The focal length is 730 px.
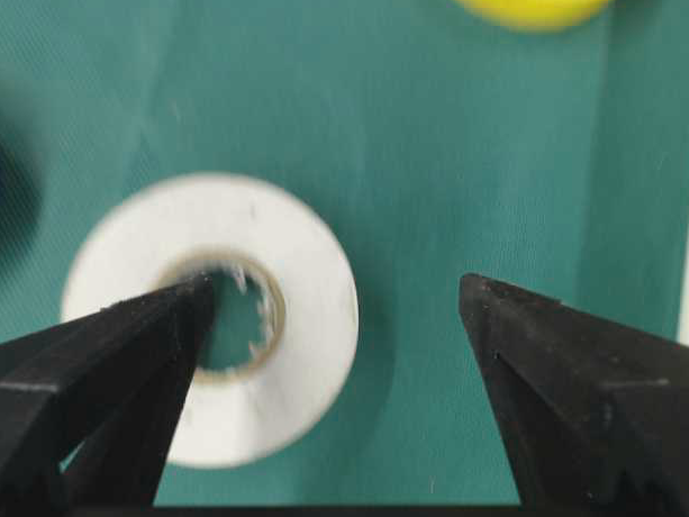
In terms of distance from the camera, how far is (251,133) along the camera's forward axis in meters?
0.221

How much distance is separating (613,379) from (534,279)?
5.25 inches

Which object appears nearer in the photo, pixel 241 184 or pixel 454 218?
pixel 241 184

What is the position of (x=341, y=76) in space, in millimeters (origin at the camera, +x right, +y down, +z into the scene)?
(-1, -56, 228)

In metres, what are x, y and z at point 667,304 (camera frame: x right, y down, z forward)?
(0.099, 0.014, 0.225)

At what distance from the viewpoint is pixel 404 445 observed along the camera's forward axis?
0.208 m

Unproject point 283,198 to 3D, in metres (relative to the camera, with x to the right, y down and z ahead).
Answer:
(-0.016, -0.016, 0.198)

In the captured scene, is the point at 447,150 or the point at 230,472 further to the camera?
the point at 447,150

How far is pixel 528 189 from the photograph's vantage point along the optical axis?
0.227 m

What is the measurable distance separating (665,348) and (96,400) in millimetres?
78

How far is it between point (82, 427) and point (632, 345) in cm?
7.6

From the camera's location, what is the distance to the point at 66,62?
21.9 cm

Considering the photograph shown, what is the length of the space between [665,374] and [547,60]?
0.549 feet

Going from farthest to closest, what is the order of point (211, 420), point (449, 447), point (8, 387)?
point (449, 447)
point (211, 420)
point (8, 387)

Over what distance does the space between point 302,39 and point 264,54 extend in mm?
13

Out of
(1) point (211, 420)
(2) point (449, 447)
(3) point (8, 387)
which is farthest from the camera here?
(2) point (449, 447)

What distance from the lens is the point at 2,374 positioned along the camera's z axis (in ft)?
0.306

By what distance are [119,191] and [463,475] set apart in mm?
129

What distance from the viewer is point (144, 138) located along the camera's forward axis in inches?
8.53

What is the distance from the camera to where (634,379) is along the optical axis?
0.297 feet

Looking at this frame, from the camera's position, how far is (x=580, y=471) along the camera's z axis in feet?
0.385

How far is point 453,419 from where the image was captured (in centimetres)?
21.1

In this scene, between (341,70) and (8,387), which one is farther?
(341,70)
